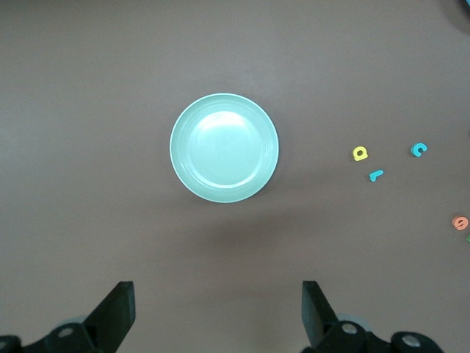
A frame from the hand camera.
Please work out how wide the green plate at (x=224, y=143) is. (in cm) 19.6 centimeters.
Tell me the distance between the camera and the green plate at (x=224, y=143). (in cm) 53.4 centimeters.
